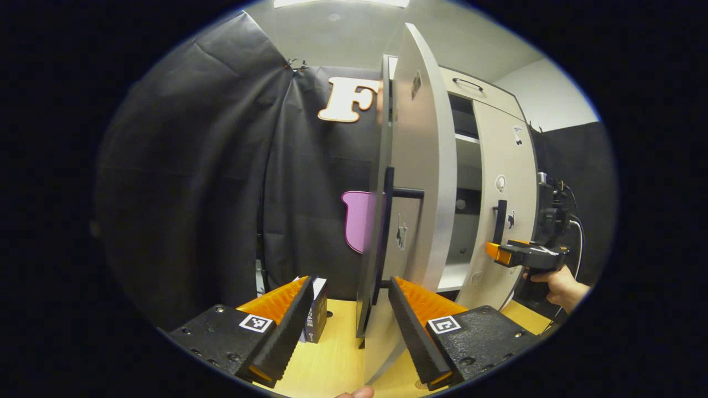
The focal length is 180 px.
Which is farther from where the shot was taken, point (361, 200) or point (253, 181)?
point (361, 200)

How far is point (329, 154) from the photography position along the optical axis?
27.08 inches

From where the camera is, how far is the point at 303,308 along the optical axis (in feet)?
0.331

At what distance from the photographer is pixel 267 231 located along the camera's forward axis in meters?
0.634

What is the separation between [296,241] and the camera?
0.691m

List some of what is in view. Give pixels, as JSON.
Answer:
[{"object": "pale wooden worktop", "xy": [332, 359]}]

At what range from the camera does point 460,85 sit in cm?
34.7

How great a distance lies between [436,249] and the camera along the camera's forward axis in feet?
0.369

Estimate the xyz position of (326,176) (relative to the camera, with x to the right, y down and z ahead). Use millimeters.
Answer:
(-104, -115, 691)

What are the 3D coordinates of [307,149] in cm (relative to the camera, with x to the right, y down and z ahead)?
(-18.8, -24.6, 68.4)

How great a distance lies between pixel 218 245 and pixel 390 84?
0.760m

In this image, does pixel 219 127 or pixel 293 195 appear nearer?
pixel 219 127

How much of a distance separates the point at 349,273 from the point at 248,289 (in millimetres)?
445

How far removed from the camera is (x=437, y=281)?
0.367ft

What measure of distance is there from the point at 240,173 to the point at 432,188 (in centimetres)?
59.4

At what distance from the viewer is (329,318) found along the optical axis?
1.931 feet

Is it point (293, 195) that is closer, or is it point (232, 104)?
point (232, 104)

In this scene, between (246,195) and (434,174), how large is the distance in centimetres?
61.1
